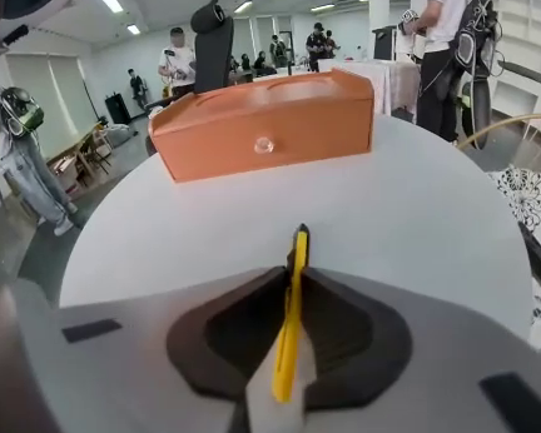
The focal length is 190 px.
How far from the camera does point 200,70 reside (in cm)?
95.2

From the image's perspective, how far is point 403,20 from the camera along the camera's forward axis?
1.837 feet

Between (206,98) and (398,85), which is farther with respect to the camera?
(398,85)

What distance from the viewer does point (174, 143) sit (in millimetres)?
180

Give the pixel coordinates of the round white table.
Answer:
(407, 209)

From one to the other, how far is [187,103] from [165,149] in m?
0.099

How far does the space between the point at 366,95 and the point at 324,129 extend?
0.052 m

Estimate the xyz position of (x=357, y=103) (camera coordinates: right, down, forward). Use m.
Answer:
(0.079, -0.103, 0.141)

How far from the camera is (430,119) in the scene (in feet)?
2.683

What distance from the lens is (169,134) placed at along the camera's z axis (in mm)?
172

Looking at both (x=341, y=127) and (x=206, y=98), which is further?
(x=206, y=98)

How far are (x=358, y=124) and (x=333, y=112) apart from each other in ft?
0.101

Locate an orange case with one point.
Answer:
[262, 137]

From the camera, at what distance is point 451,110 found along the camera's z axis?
0.737 meters

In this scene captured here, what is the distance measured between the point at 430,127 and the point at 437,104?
16.0 centimetres

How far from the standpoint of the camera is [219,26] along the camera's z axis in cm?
69.0

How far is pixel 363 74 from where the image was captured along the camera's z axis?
902 mm

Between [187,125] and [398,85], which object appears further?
[398,85]

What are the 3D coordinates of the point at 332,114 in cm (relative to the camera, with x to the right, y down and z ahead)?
(5.6, -9.4, 15.1)
